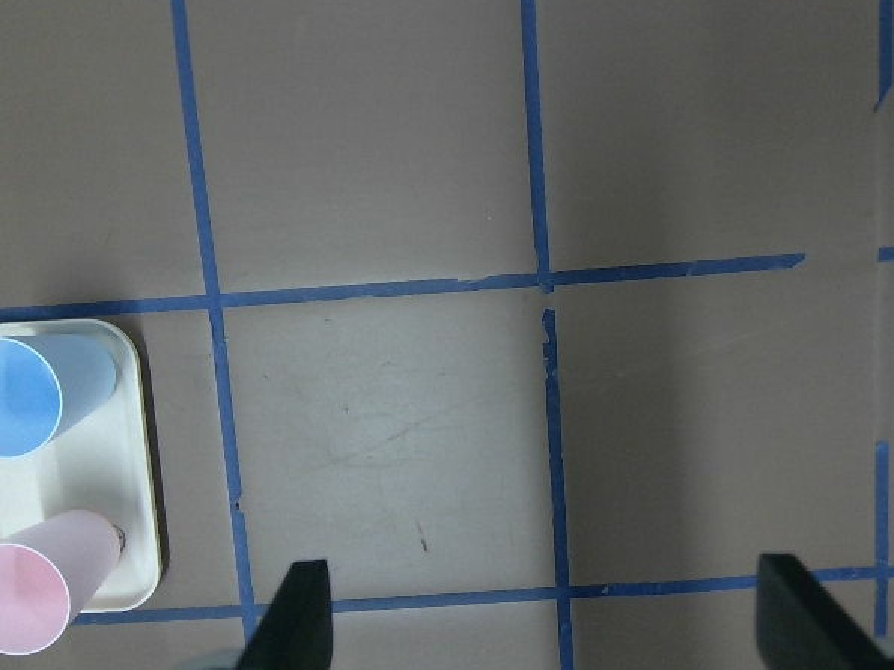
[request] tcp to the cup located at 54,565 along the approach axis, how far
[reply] 26.6 cm
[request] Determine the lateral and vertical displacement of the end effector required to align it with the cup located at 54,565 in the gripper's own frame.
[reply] left by 28.8 cm, then down by 12.9 cm
